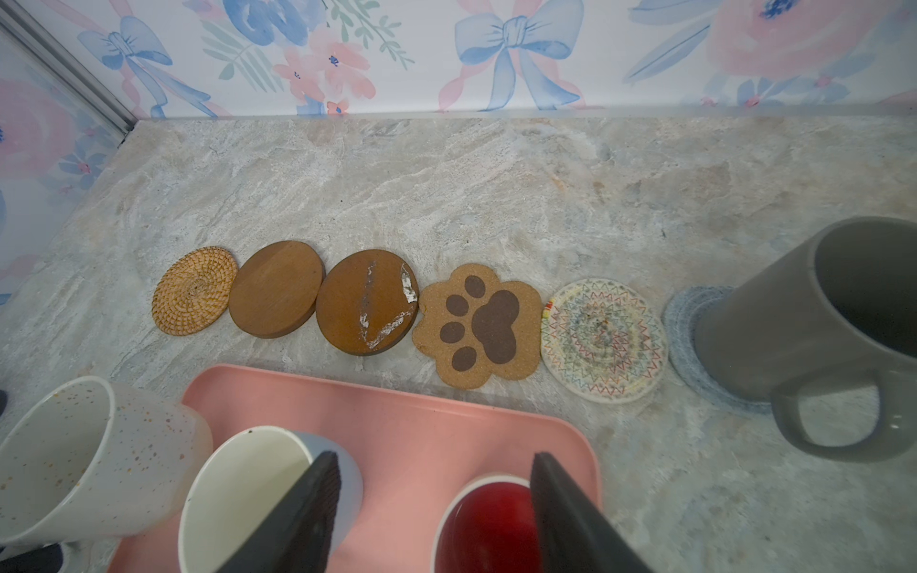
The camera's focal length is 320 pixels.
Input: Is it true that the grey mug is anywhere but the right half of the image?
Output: no
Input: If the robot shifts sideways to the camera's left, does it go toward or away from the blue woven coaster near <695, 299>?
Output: away from
